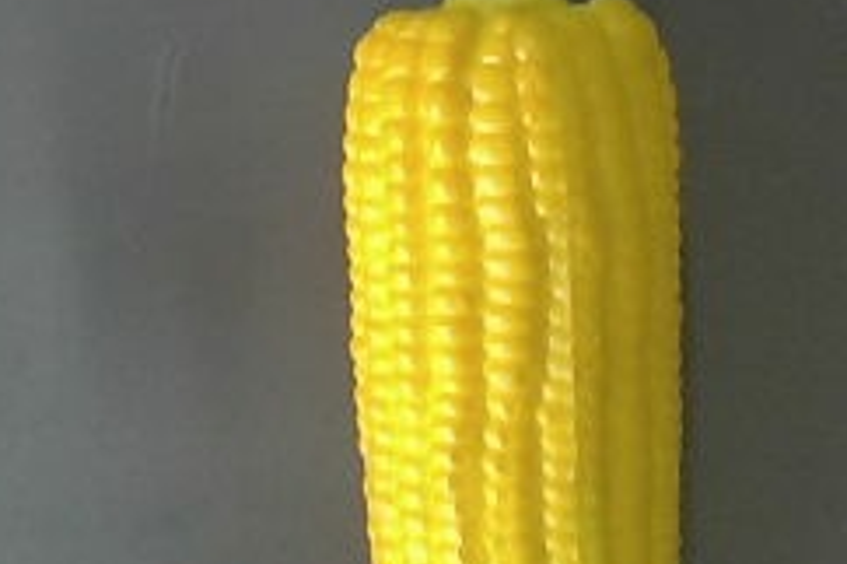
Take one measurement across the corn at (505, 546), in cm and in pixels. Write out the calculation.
Actual span ≈ 4.7 cm
Edge pixels: (371, 550), (676, 542)
Span in the image = √((676 − 371)² + (550 − 542)²) = 305 px
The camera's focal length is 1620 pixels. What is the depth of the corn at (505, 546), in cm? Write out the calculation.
Depth = focal length × actual span / span in the image = 1620 × 4.7 / 305 = 25.0 cm
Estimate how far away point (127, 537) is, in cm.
28.0
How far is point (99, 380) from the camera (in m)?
0.277
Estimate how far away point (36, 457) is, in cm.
27.8
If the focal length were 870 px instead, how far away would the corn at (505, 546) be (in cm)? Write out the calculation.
Depth = focal length × actual span / span in the image = 870 × 4.7 / 305 = 13.4 cm
